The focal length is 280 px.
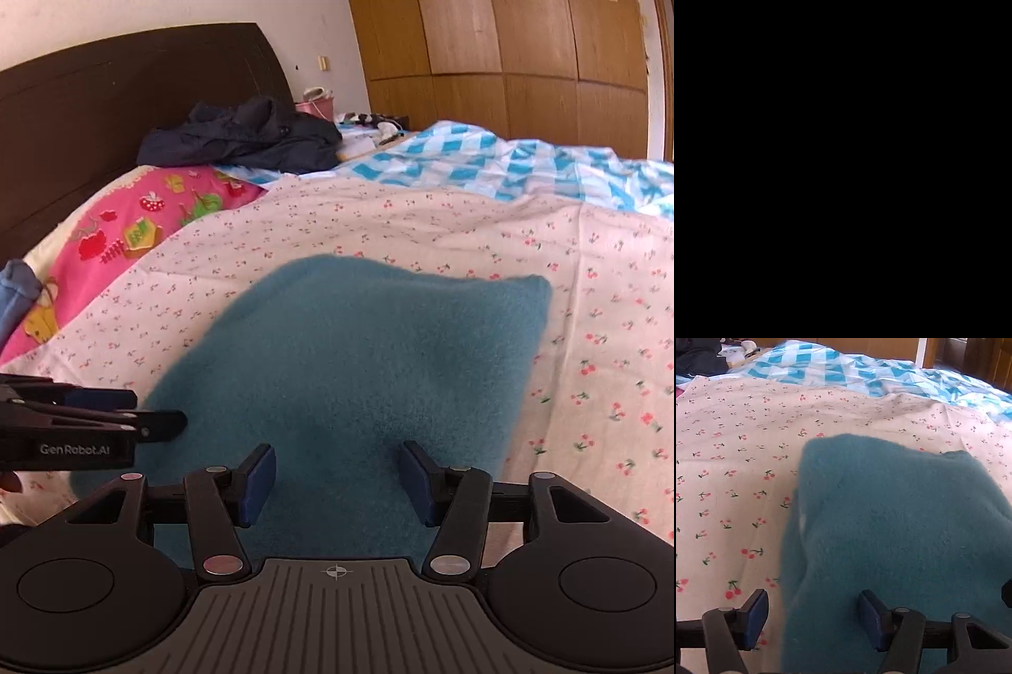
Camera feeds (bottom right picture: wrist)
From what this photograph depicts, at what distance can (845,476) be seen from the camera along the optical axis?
0.738 ft

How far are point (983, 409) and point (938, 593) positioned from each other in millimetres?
741

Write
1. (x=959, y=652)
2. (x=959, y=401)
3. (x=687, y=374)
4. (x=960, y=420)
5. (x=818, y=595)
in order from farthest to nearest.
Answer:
(x=959, y=401), (x=687, y=374), (x=960, y=420), (x=818, y=595), (x=959, y=652)

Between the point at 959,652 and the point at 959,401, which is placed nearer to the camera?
the point at 959,652

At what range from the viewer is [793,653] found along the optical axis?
0.417 ft

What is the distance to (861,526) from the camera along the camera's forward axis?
180 mm

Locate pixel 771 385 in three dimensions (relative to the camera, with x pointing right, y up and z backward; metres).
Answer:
(-0.156, 0.273, -0.568)

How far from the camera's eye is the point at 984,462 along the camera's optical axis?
1.352 feet

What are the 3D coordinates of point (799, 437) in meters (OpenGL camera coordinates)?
(-0.060, 0.097, -0.377)

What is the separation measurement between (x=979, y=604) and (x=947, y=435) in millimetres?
365

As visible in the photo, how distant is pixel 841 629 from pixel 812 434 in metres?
0.310

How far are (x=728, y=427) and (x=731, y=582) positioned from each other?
29.0 cm

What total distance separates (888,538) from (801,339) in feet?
7.141

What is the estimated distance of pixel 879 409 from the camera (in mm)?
543

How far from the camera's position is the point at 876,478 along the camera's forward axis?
0.743 ft

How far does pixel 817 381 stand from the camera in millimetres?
644

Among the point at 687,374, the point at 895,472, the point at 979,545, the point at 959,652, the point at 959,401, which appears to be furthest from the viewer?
the point at 959,401

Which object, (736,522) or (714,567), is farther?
(736,522)

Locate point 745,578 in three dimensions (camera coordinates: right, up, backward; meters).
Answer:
(-0.074, -0.054, -0.194)

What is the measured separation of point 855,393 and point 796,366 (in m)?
0.276

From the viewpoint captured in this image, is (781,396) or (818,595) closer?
(818,595)

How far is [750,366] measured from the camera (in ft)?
2.279

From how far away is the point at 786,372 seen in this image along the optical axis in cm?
68.6
